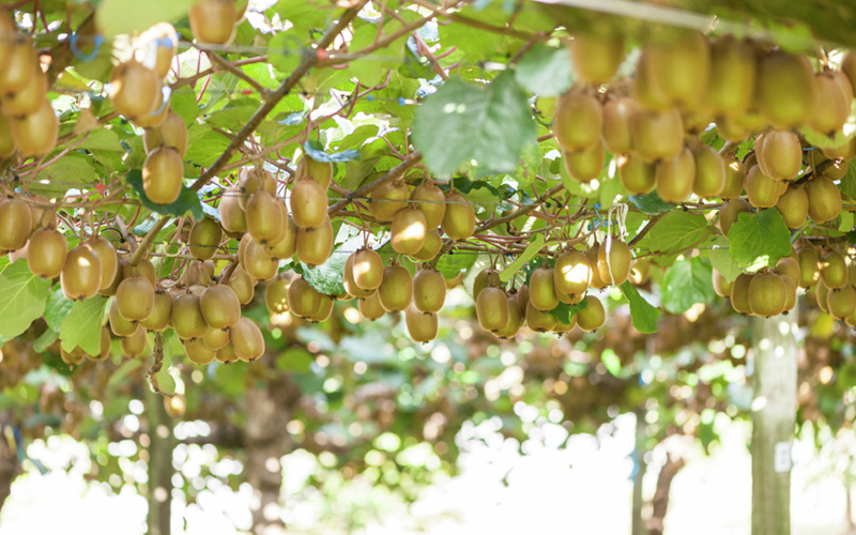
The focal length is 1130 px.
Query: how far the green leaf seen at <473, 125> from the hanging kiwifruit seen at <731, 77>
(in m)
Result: 0.254 meters.
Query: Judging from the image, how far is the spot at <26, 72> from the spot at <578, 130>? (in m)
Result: 0.495 meters.
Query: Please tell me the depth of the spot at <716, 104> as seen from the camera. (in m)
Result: 0.954 meters.
